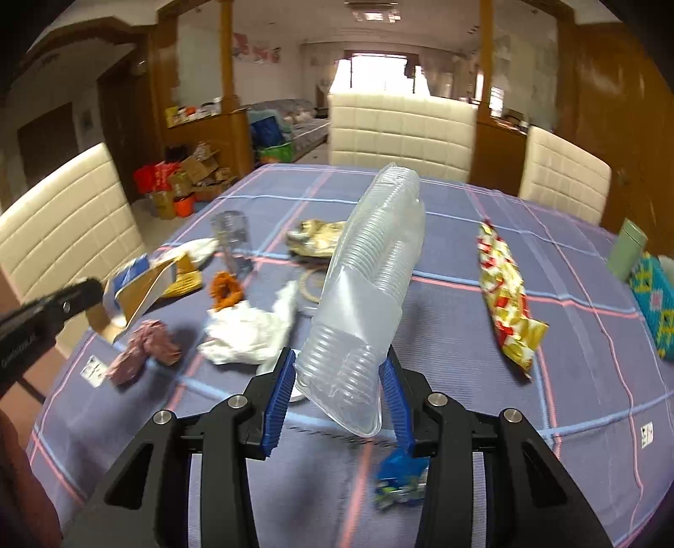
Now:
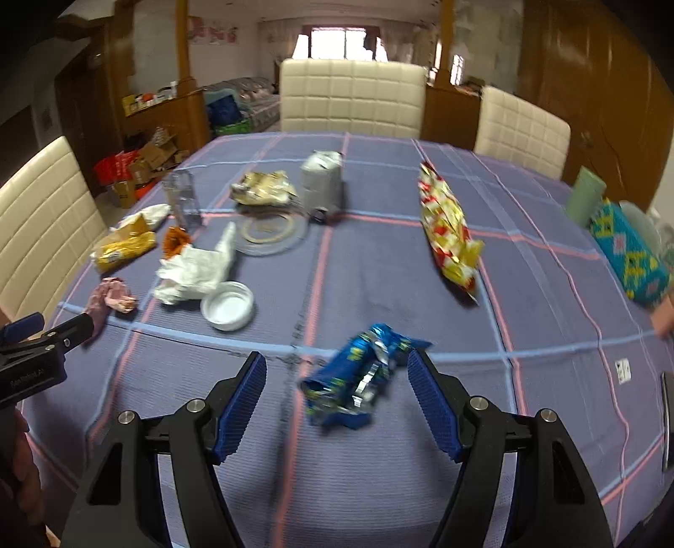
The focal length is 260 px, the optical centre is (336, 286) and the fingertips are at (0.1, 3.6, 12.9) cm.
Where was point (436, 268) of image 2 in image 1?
[495, 343]
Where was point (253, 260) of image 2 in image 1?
[311, 322]
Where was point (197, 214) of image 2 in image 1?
[248, 257]
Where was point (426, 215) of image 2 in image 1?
[487, 280]
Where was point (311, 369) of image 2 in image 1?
[374, 449]
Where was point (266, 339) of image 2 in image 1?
[326, 415]
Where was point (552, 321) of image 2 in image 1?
[593, 392]
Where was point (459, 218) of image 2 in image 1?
[517, 285]
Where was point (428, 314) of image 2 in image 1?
[486, 394]
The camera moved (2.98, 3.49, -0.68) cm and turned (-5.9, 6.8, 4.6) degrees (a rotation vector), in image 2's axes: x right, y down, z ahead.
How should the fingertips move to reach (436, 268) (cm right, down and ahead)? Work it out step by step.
In image 1: (495, 343)
Lens distortion: too large to triangulate
Depth ≈ 22.8 cm
Right of the camera ≈ 9.2 cm
Down from the camera ≈ -1.7 cm
From the fingertips = (right, down, depth) - fingertips = (9.2, -1.7, 22.8) - (0.1, 3.6, 12.9) = (9.1, -5.3, 9.9) cm
Between the fingers? no
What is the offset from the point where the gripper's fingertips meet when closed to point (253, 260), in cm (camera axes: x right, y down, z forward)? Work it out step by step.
In image 1: (311, 322)
Lens distortion: small
Corrected for the turn = (311, 322) rotated by (5.9, -6.8, -4.6) degrees = (282, 299)
Parallax in y = 299 - 260 = 39 px
Pixels from centre = 299 - 286 = 13 px
Depth = (focal length × move down - pixels from centre × move ahead) / parallax = (260 × 3.49 - 13 × (-0.68)) / 39 = (907.4 - (-8.84)) / 39 = 916.24 / 39 = 23.5 cm
Right of the camera ≈ -7.8 cm
Down from the camera ≈ -2.5 cm
From the fingertips = (right, down, depth) - fingertips = (-7.8, -2.5, 23.5) - (0.1, 3.6, 12.9) = (-7.9, -6.1, 10.6) cm
Between the fingers? no
